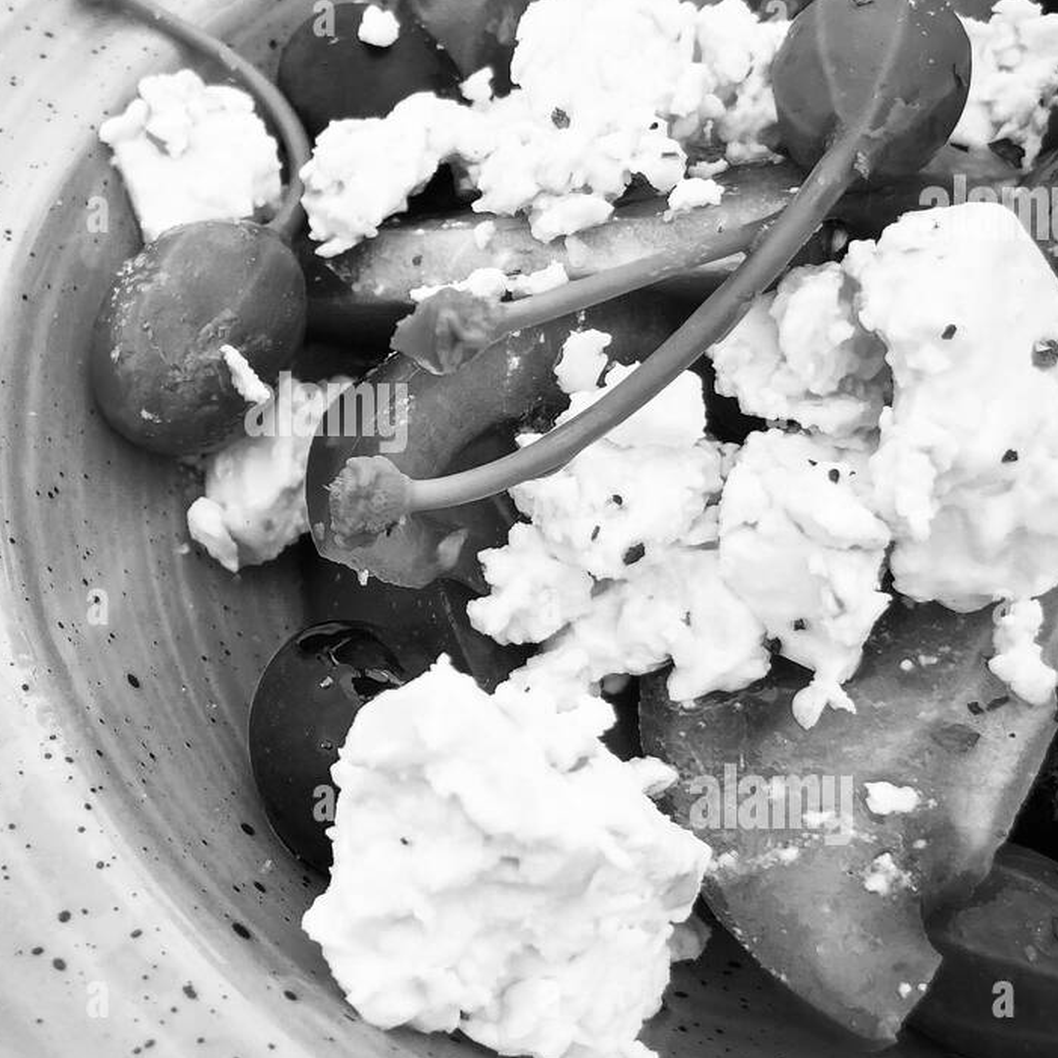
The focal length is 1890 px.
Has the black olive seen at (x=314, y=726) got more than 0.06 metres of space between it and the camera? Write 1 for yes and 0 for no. 1
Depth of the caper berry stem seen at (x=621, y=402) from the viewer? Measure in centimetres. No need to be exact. roughly 14 centimetres
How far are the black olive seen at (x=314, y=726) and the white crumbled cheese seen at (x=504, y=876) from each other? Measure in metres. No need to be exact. roughly 0.02 metres
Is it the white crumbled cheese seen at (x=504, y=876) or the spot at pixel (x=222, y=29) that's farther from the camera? the spot at pixel (x=222, y=29)
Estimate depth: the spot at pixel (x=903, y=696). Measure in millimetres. roughly 143 millimetres
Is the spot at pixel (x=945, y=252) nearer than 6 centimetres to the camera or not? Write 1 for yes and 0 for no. 0
